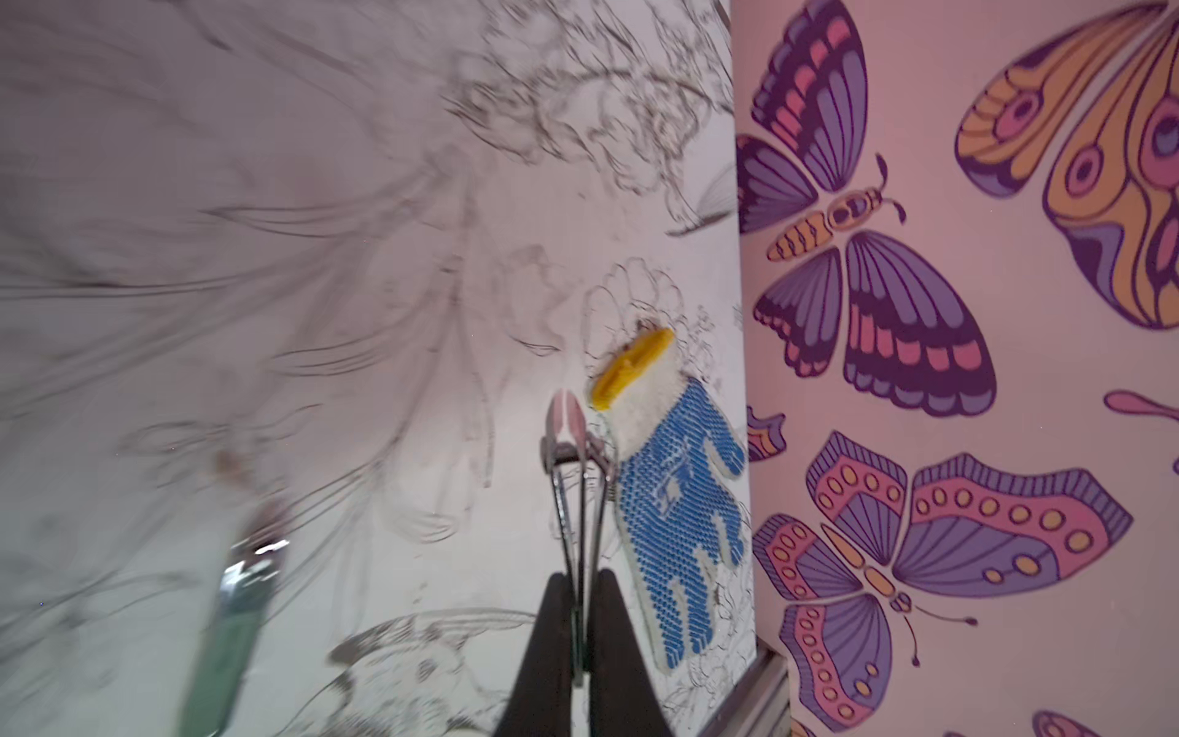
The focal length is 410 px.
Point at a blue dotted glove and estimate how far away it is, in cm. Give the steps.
Pixel: (677, 515)
Endpoints: (679, 663), (681, 394)
Span in the image = √((681 − 679)² + (663 − 394)²) = 269 px
Real span ≈ 17.8 cm
Distance from the camera = focal length × real span / span in the image = 410 × 17.8 / 269 = 27.1 cm
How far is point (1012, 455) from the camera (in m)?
0.274
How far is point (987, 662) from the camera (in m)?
0.296
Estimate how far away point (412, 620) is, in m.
0.164
